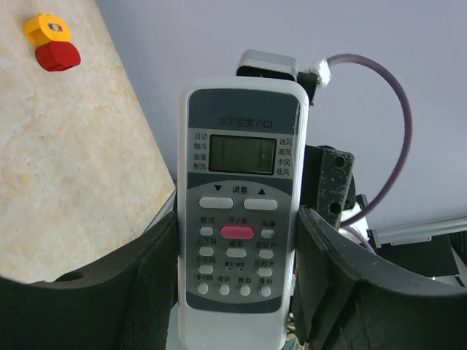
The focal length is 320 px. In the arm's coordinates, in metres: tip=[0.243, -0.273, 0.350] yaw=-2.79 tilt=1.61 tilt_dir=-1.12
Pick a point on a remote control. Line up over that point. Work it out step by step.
Remote control: at (237, 211)
Where the gripper would land: left of the image
Offset right in the image ≈ -0.014 m (as if seen from straight overhead; perspective puts the point's pixel right of the landing spot)
Offset up in the image ≈ -0.010 m
Image right, in the arm's axes = (cos(yaw), sin(yaw)) = (cos(-2.79), sin(-2.79)) = (-0.939, -0.344)
Image up, in the arm's axes = (-sin(yaw), cos(yaw)) = (0.344, -0.939)
Move = offset right × image right + offset up × image up = -0.014 × (-0.939, -0.344) + (-0.010) × (0.344, -0.939) = (0.010, 0.014) m
New position = tip + move = (0.243, -0.273) + (0.010, 0.014) = (0.253, -0.259) m
Length of the move = √(0.010² + 0.014²) = 0.017 m
Already lined up (within 0.02 m)? 0.017 < 0.02, so yes
